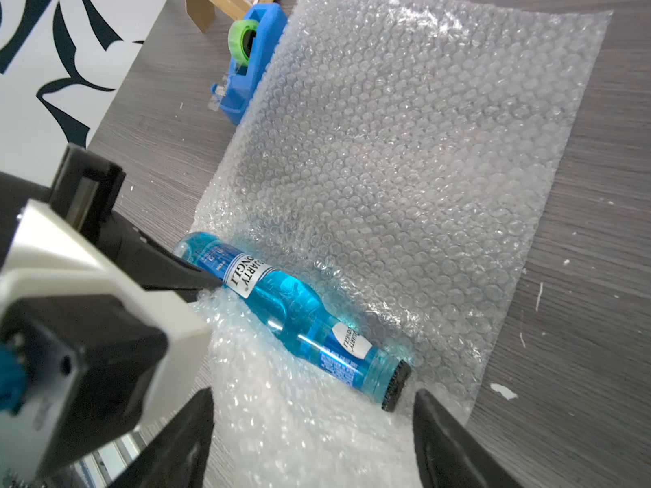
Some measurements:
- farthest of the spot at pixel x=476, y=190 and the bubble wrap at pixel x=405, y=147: The bubble wrap at pixel x=405, y=147
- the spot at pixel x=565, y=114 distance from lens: 19 cm
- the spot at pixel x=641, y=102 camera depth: 17 cm
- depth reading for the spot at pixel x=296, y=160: 28 cm
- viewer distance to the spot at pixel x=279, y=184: 28 cm
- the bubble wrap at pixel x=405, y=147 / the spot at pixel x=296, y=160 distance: 11 cm
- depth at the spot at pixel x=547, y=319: 16 cm
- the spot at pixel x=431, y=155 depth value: 22 cm
